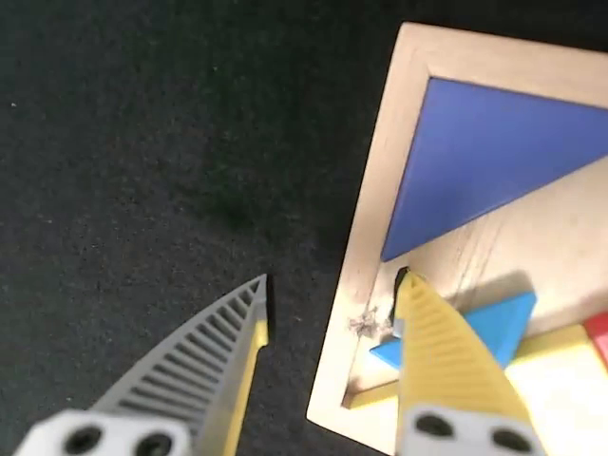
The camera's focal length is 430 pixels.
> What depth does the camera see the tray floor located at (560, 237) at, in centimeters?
10.7 centimeters
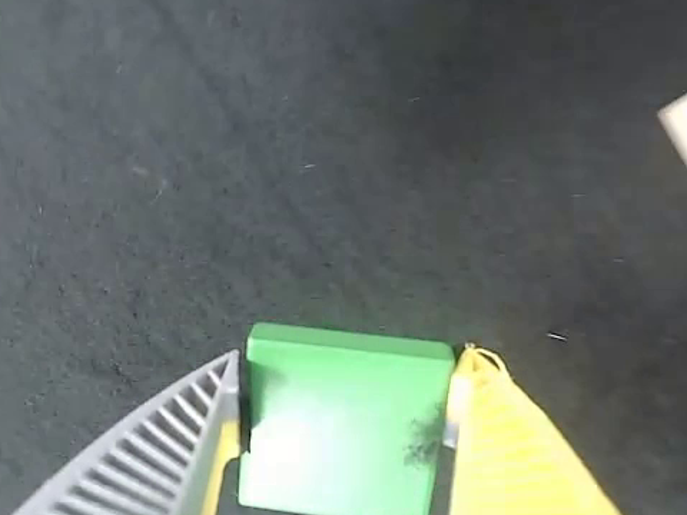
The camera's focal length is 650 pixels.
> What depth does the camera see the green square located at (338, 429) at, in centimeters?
12.8 centimeters
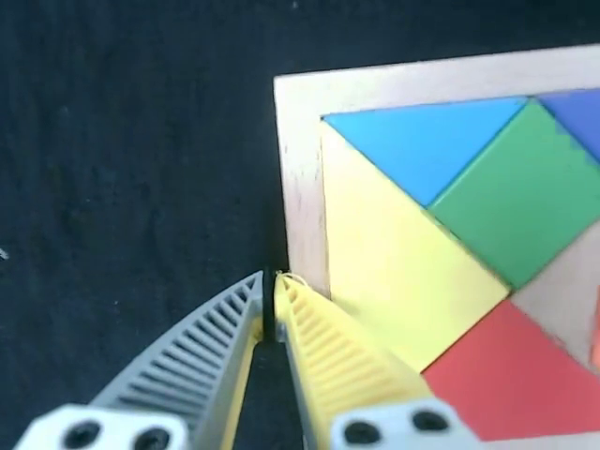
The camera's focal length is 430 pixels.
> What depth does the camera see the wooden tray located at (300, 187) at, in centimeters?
11.4 centimeters
